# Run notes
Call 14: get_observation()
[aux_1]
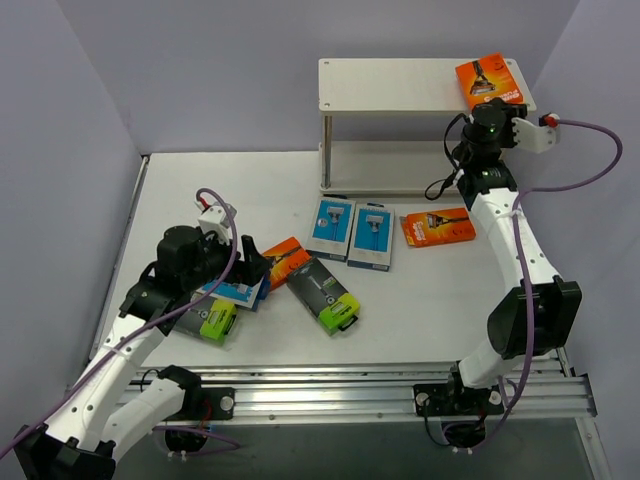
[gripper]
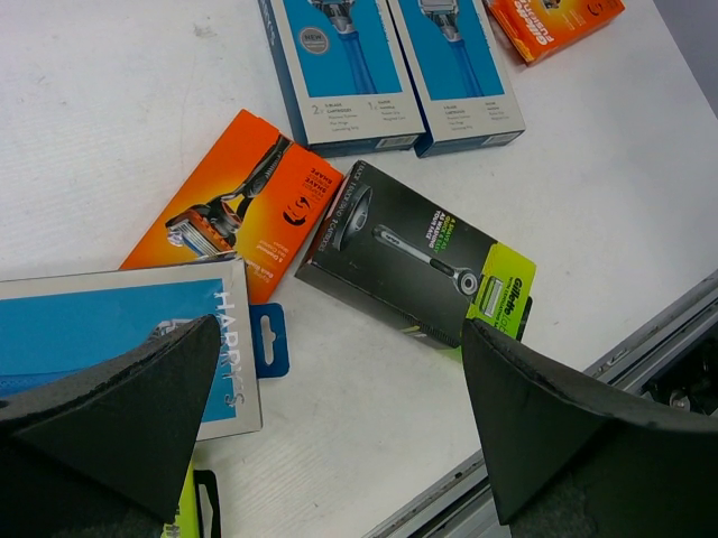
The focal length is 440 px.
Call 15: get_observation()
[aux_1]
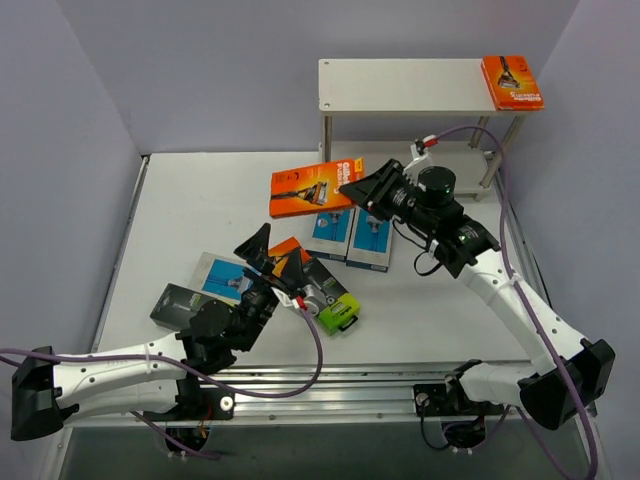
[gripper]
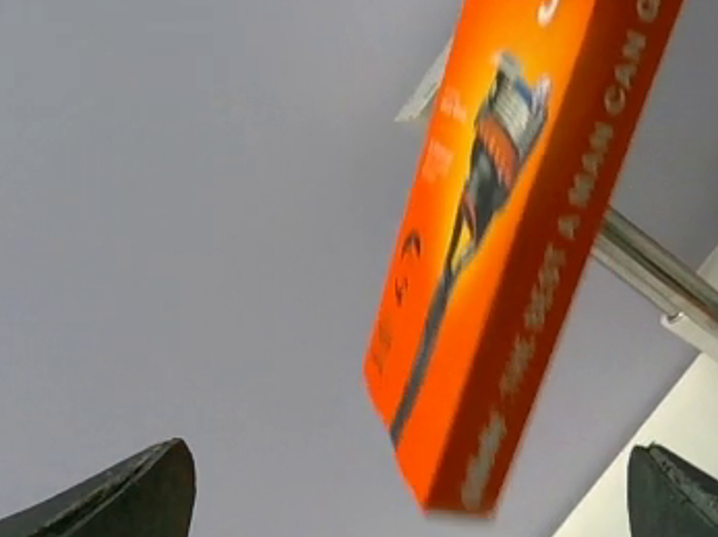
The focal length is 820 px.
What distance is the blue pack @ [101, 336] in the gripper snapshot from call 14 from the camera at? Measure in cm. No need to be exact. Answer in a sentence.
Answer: The distance from the camera to the blue pack @ [101, 336] in the gripper snapshot from call 14 is 27 centimeters.
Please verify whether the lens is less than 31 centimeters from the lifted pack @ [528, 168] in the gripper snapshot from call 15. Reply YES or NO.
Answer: YES.
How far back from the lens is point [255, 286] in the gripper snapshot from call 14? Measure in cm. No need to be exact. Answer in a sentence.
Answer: Point [255, 286] in the gripper snapshot from call 14 is at a depth of 33 centimeters.
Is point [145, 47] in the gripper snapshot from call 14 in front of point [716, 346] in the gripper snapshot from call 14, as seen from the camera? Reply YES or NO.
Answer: YES.
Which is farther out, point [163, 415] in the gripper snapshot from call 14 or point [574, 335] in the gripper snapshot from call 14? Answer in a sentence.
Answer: As for point [163, 415] in the gripper snapshot from call 14 and point [574, 335] in the gripper snapshot from call 14, the farther away is point [574, 335] in the gripper snapshot from call 14.
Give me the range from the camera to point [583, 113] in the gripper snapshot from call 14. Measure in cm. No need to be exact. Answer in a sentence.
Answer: Looking through the camera, point [583, 113] in the gripper snapshot from call 14 is about 52 centimeters away.
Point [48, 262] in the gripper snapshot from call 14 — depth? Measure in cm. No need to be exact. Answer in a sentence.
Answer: The range from the camera to point [48, 262] in the gripper snapshot from call 14 is 31 centimeters.
